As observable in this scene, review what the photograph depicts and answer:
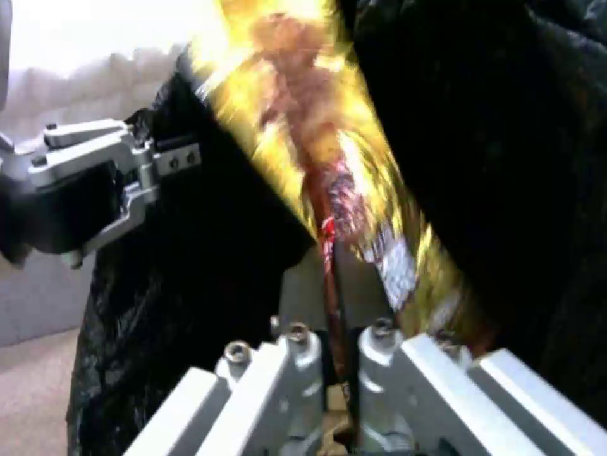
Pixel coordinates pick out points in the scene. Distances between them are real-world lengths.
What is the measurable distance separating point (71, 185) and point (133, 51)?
1.239 feet

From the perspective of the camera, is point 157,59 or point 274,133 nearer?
point 274,133

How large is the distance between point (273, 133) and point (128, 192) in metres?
0.101

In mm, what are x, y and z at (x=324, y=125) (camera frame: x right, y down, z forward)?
(9, -32, 133)

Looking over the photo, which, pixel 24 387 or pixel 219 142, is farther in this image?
pixel 24 387

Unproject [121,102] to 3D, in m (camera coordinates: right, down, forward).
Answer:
(-0.290, -0.147, 0.496)

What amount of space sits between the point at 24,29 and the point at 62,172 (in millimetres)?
411

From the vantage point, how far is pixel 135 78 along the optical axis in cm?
47.7

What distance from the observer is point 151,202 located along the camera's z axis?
0.189m

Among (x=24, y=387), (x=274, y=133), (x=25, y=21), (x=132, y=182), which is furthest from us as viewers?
(x=24, y=387)

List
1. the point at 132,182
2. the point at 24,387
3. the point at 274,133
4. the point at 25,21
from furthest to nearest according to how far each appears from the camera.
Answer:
the point at 24,387 → the point at 25,21 → the point at 132,182 → the point at 274,133

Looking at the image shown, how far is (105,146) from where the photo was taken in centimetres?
16.4

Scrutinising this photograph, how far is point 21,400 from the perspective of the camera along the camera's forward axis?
1.622ft

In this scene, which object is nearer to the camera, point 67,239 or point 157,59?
point 67,239

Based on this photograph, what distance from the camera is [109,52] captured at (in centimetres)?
44.8

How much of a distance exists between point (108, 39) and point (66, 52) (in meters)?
0.056

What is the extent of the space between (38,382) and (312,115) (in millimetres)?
634

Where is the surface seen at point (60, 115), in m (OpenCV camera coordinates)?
(-0.371, -0.125, 0.473)

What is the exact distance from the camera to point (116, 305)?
0.688 ft

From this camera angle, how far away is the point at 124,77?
472mm

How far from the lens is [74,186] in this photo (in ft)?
0.506

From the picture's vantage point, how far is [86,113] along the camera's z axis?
484mm

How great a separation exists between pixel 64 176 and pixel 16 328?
0.632 meters
